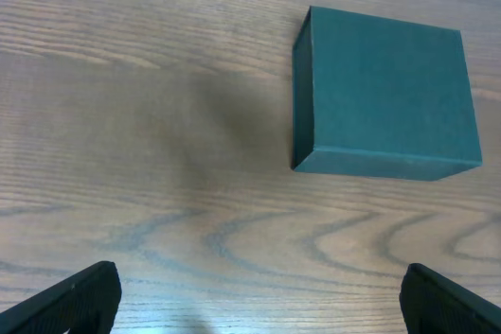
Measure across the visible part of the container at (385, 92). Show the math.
Actual size ≈ 21.3 cm
Edge pixels: (292, 88), (472, 100)
Size in the image = √((472 − 292)² + (100 − 88)²) = 180 px
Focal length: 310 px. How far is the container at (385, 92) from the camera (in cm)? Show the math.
Distance from the camera = focal length × actual size / size in the image = 310 × 21.3 / 180 = 36.7 cm
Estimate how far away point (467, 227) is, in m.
0.409
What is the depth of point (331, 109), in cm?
32.3
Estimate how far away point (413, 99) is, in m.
0.345
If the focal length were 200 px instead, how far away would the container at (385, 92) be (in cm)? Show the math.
Distance from the camera = focal length × actual size / size in the image = 200 × 21.3 / 180 = 23.7 cm
